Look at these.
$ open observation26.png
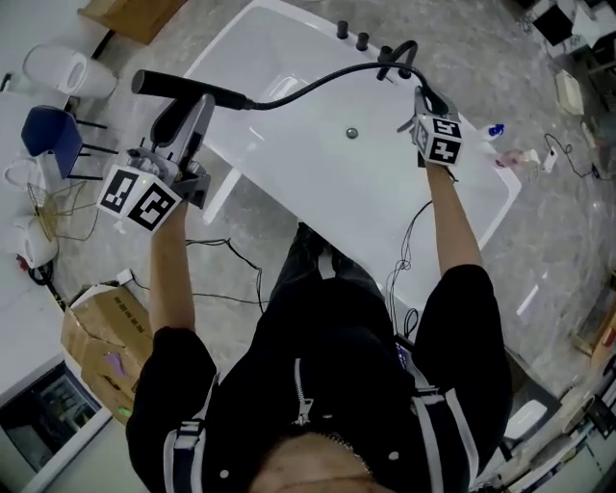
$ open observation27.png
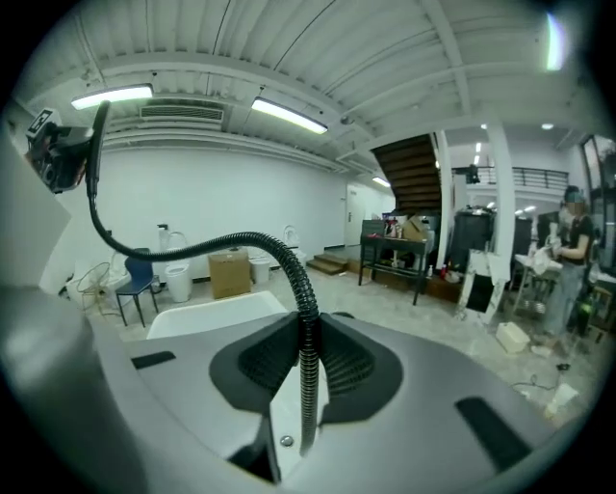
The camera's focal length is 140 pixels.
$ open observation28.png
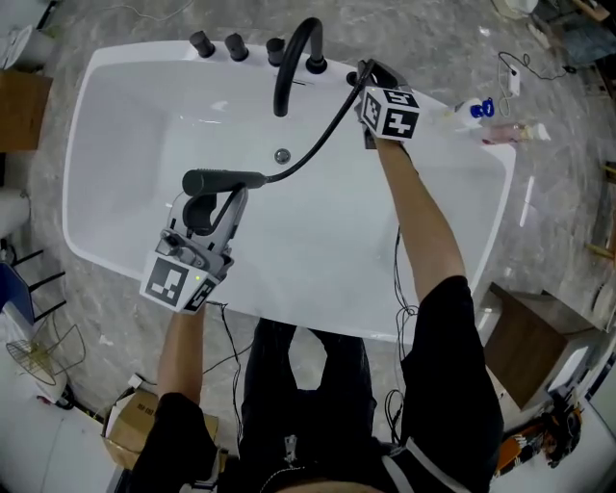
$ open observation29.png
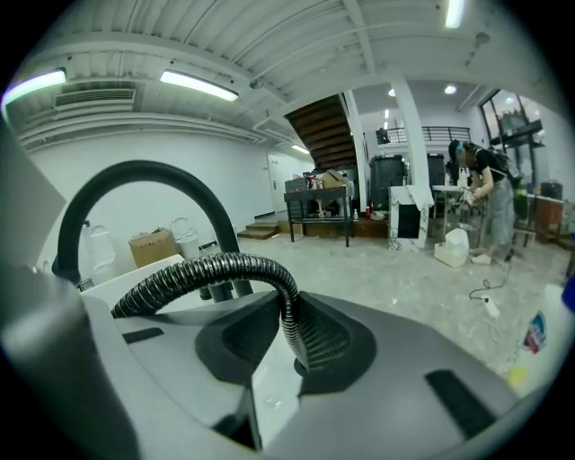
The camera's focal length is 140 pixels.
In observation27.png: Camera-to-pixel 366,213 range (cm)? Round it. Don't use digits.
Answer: Five hundred four centimetres
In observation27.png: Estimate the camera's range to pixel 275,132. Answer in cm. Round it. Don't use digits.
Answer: Two hundred thirty-nine centimetres
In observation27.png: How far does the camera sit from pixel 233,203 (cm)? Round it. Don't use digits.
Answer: Two hundred forty-six centimetres
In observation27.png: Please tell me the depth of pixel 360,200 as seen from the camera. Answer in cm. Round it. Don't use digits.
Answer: Four hundred seventy-eight centimetres
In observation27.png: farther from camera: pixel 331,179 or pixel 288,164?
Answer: Pixel 331,179
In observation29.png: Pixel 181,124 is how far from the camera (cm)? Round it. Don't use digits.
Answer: One hundred sixty-seven centimetres
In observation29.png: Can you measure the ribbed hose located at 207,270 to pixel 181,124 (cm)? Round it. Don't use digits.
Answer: Three hundred ten centimetres
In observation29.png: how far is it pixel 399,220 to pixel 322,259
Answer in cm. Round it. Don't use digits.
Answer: One hundred six centimetres
